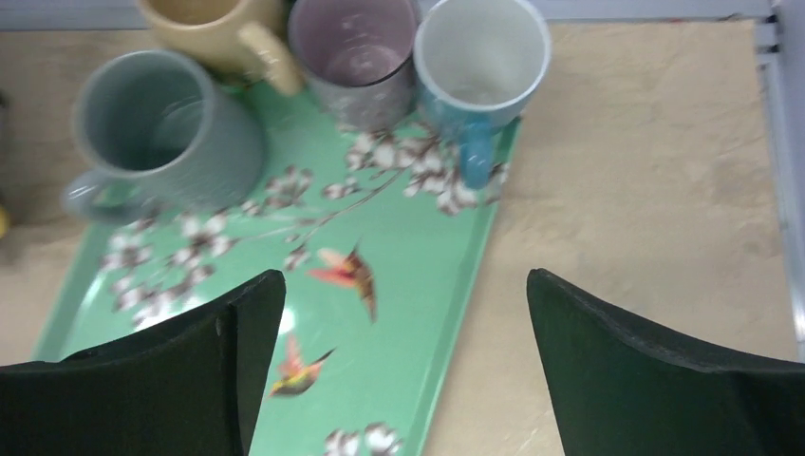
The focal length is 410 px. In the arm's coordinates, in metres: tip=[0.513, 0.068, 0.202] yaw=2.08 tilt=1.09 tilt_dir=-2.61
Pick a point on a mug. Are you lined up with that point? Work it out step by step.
Mug: pixel (481, 45)
Going straight down, the gripper lands at: (417, 297)
Error right in the image ~ 0.048 m
Error up in the image ~ 0.176 m
Image right, in the arm's axes = (cos(yaw), sin(yaw)) = (cos(2.08), sin(2.08)) = (-0.487, 0.873)
Image up, in the arm's axes = (-sin(yaw), cos(yaw)) = (-0.873, -0.487)
Move = error right * image right + error up * image up = 0.048 * (-0.487, 0.873) + 0.176 * (-0.873, -0.487) = (-0.177, -0.044) m
Goal = tip + move = (0.513, 0.068) + (-0.177, -0.044) = (0.336, 0.024) m
Distance to move = sqrt((-0.177)**2 + (-0.044)**2) = 0.182 m
Lined up (within 0.02 m)? 0.182 >= 0.02, so no
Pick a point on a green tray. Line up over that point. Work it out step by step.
Green tray: pixel (362, 218)
Going straight down, the gripper lands at: (417, 297)
Error right in the image ~ -0.045 m
Error up in the image ~ 0.064 m
Image right, in the arm's axes = (cos(yaw), sin(yaw)) = (cos(2.08), sin(2.08)) = (-0.487, 0.873)
Image up, in the arm's axes = (-sin(yaw), cos(yaw)) = (-0.873, -0.487)
Move = error right * image right + error up * image up = -0.045 * (-0.487, 0.873) + 0.064 * (-0.873, -0.487) = (-0.034, -0.070) m
Goal = tip + move = (0.513, 0.068) + (-0.034, -0.070) = (0.479, -0.002) m
Distance to move = sqrt((-0.034)**2 + (-0.070)**2) = 0.078 m
Lined up already (within 0.02 m)? 0.078 >= 0.02, so no
